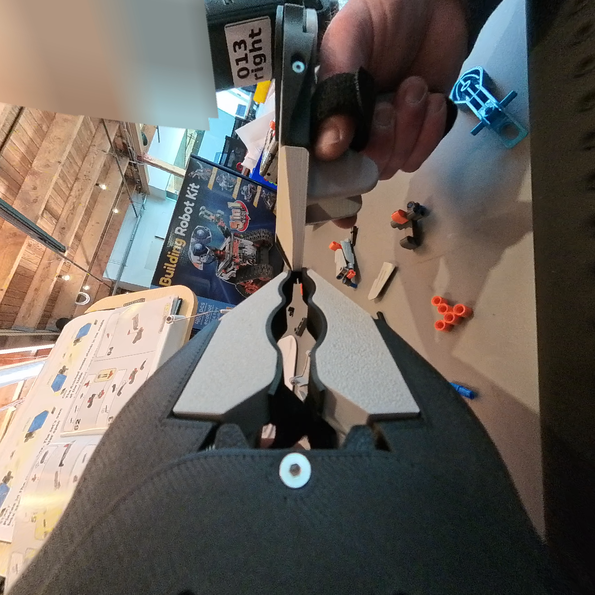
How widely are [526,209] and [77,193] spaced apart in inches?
253.84

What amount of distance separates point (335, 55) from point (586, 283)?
161 millimetres

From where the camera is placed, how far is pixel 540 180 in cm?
13.2

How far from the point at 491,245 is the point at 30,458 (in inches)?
20.94

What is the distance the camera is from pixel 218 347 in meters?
0.082

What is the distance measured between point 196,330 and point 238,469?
0.440 meters

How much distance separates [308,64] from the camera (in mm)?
123

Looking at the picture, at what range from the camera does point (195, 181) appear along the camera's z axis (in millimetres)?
467

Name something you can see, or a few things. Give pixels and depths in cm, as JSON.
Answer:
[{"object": "kit box", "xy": [219, 244], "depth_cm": 47.6}, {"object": "instruction booklet", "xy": [96, 370], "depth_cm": 34.9}]

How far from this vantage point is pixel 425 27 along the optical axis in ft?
0.483

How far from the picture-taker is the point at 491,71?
0.194m

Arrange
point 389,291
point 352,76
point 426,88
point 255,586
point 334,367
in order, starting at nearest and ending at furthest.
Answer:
point 255,586 → point 334,367 → point 352,76 → point 426,88 → point 389,291

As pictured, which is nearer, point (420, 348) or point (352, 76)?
point (352, 76)

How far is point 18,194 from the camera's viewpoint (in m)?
3.489

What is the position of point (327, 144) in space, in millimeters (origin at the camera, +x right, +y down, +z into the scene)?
(16, -81, 132)

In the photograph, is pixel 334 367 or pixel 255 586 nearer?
pixel 255 586

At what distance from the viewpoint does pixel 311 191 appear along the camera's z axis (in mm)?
139

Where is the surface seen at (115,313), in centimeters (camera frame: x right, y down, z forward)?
(-29.2, 2.6, 39.9)
